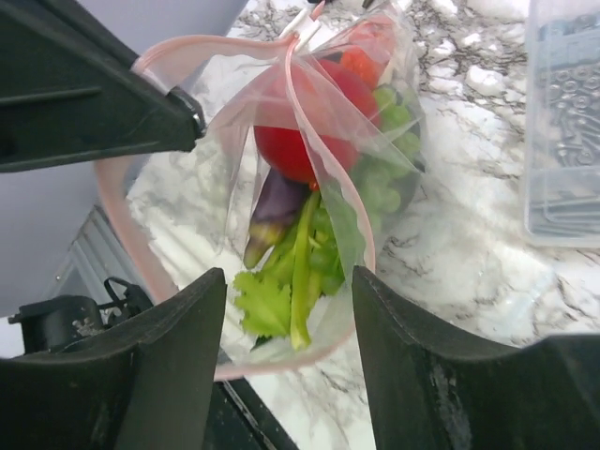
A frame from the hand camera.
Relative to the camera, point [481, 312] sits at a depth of 28.1 centimetres.
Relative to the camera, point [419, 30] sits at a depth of 37.4 centimetres.
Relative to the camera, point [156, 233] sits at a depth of 51.6 centimetres.
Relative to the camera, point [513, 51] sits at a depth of 31.9 centimetres.
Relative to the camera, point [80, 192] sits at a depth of 58.9 centimetres.
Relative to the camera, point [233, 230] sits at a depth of 43.8 centimetres.
